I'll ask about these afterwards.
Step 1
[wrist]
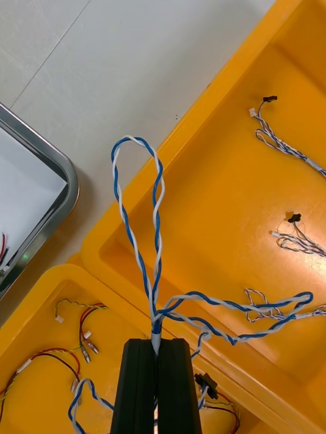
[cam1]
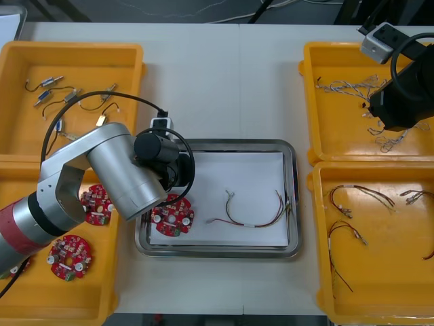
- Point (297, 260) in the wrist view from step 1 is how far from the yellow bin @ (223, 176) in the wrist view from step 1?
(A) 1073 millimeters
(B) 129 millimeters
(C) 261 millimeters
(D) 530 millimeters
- B
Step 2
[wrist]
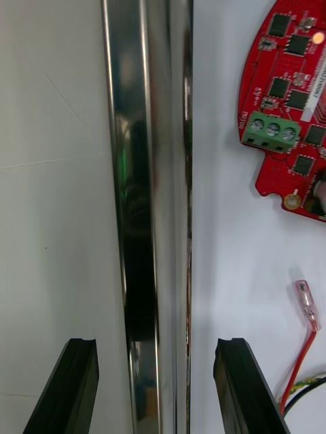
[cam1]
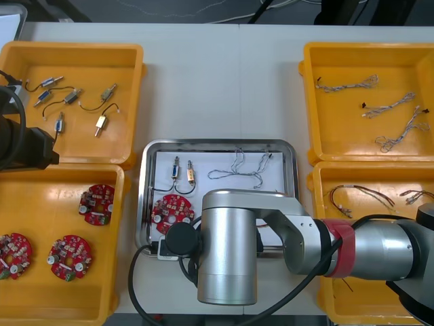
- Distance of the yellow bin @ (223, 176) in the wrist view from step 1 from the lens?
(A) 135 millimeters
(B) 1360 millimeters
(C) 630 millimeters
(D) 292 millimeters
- D
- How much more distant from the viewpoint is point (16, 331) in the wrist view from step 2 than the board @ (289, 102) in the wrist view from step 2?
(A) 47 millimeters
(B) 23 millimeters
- A
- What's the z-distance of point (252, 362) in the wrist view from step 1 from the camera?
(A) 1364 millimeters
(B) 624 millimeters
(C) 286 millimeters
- C
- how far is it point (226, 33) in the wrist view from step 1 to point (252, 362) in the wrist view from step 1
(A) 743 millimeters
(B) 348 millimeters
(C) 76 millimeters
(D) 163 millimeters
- B
